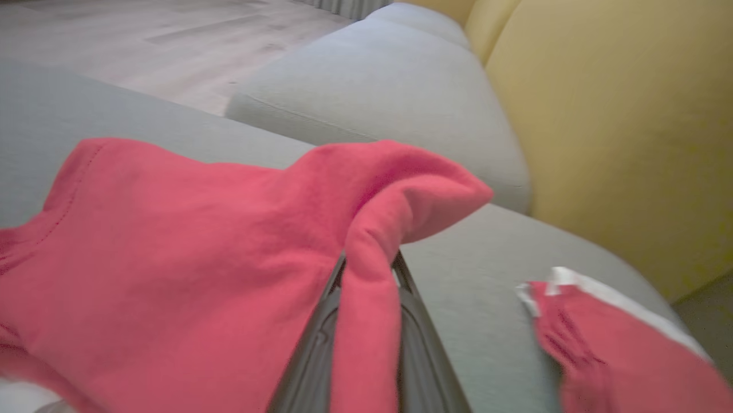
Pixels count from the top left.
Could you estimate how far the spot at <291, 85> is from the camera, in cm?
about 46.6 centimetres

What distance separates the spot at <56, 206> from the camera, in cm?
about 12.3 centimetres

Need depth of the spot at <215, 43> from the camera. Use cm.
about 149.2 centimetres

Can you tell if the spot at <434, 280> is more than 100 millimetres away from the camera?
yes

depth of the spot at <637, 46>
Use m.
about 0.387 metres

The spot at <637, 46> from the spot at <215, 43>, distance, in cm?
about 179.9 centimetres

